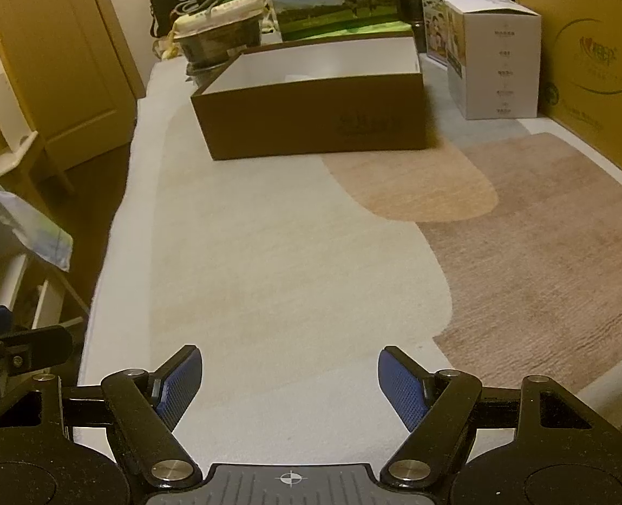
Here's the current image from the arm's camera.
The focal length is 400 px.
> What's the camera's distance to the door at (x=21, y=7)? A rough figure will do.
135 centimeters
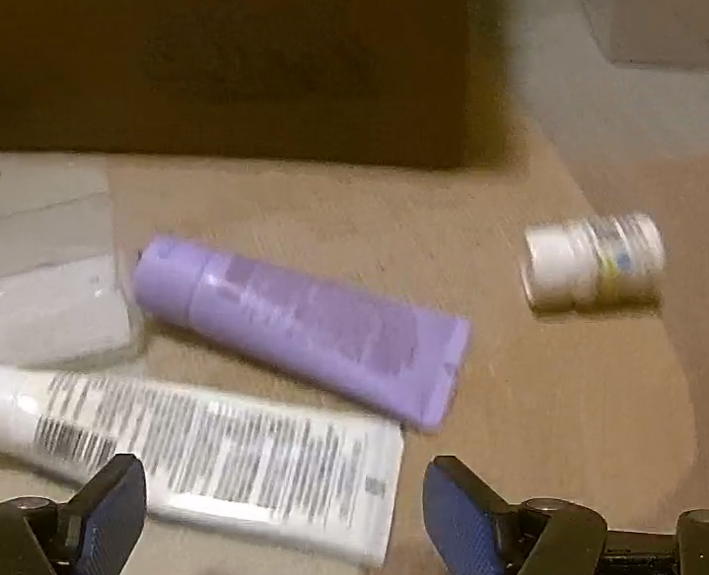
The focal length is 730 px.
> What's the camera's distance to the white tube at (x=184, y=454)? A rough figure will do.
21 centimeters
